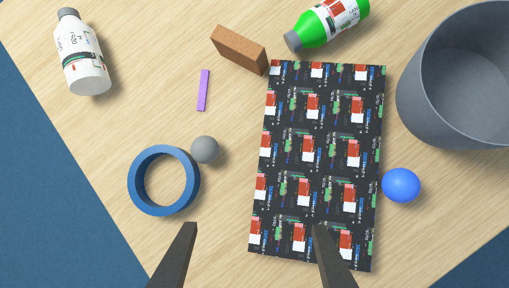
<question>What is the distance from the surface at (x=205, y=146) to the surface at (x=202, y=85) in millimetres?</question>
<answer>Approximately 102 mm.</answer>
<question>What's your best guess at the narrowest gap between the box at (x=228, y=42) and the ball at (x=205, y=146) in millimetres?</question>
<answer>Approximately 111 mm.</answer>
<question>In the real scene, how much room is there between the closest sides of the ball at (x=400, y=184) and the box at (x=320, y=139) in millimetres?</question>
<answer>Approximately 5 mm.</answer>
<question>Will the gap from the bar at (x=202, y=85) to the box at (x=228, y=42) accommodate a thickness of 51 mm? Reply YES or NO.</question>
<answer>NO.</answer>
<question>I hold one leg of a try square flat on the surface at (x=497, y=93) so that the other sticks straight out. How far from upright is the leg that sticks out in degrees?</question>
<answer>Approximately 0°.</answer>
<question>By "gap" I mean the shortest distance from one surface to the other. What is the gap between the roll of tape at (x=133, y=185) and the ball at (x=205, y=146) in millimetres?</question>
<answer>Approximately 5 mm.</answer>
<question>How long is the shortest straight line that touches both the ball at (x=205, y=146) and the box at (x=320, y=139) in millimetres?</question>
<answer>Approximately 57 mm.</answer>
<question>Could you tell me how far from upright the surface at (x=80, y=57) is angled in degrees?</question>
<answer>Approximately 62°.</answer>
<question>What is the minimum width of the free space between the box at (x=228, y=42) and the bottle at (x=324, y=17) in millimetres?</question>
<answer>Approximately 34 mm.</answer>
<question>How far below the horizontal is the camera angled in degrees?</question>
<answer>Approximately 78°.</answer>
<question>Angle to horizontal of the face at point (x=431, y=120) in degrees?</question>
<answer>Approximately 89°.</answer>
